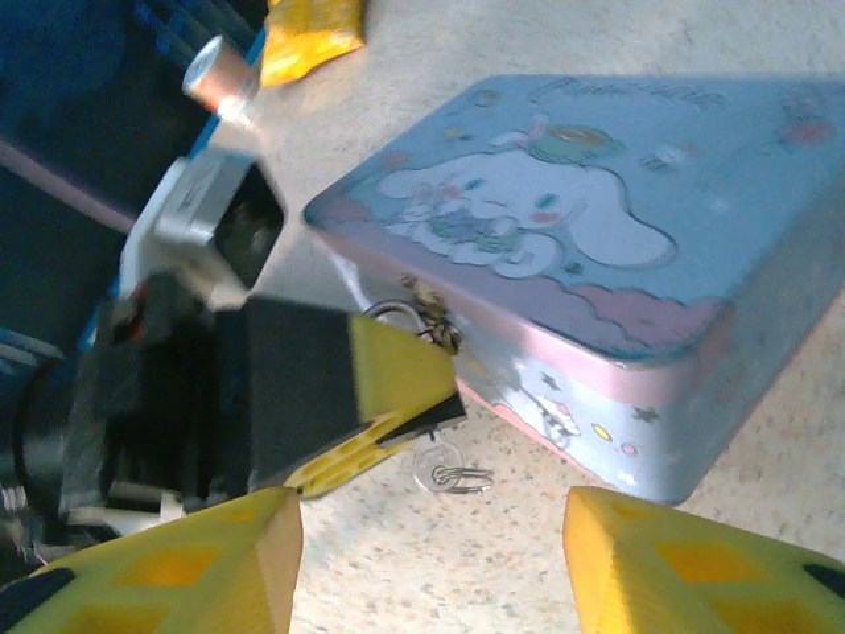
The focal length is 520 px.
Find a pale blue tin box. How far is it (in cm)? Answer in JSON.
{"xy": [626, 238], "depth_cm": 14.2}
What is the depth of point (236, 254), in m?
0.20
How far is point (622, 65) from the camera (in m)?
0.31
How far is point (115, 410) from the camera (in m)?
0.13
